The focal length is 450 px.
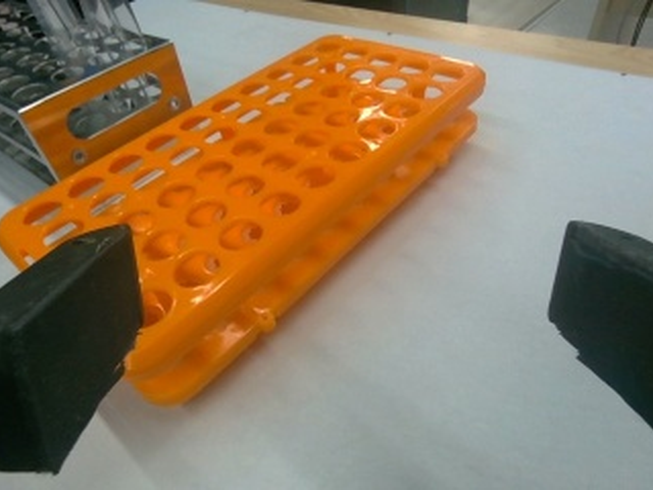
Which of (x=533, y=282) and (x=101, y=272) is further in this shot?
(x=533, y=282)

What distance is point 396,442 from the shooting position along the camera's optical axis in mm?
161

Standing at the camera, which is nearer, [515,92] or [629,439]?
[629,439]

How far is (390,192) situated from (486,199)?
0.202 feet

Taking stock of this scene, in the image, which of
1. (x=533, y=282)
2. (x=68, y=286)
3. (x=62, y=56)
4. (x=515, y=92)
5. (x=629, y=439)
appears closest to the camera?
(x=68, y=286)

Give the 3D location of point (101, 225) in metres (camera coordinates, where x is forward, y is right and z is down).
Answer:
(0.189, -0.098, -0.008)

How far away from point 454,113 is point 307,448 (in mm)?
181

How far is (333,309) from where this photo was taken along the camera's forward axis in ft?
0.68

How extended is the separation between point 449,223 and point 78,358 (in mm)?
200

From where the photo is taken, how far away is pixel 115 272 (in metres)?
0.08

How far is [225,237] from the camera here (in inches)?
7.06

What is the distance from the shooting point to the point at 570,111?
11.90 inches

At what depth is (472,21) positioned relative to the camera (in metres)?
2.19

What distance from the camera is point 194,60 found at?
43.5cm

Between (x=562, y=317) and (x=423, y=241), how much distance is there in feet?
0.49

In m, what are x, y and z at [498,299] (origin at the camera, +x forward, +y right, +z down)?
(0.200, 0.077, 0.024)

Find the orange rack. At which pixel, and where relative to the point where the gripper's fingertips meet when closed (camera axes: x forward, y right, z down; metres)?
(270, 174), offset (0.089, -0.031, -0.038)

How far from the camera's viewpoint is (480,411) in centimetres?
16.7
